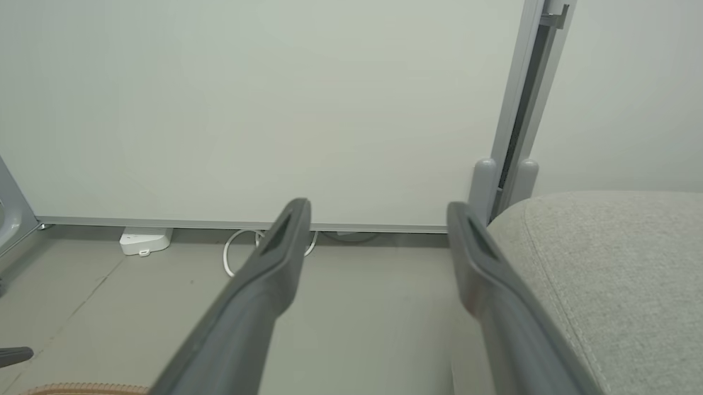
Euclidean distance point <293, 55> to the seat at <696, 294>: 55.1 centimetres
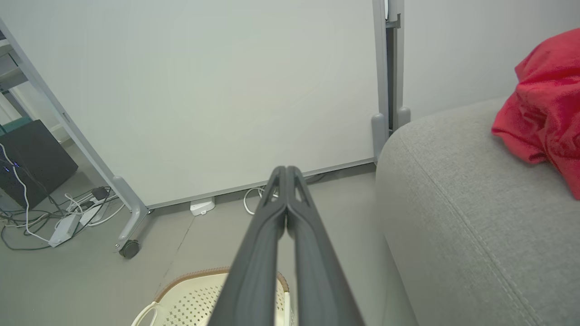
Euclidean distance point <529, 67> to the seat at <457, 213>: 19.2 centimetres
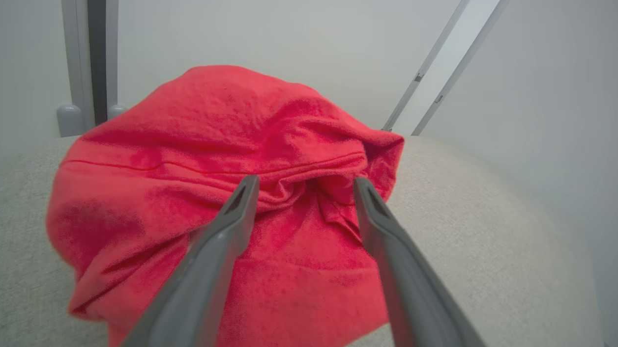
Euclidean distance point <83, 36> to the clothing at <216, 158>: 46.5 centimetres
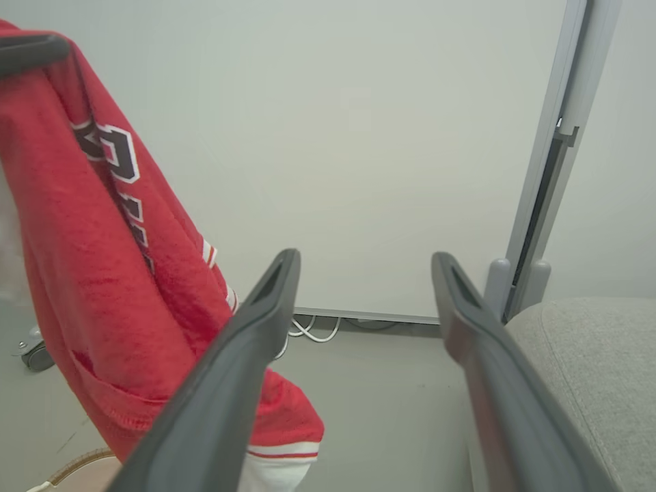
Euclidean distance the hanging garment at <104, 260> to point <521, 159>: 59.9 centimetres
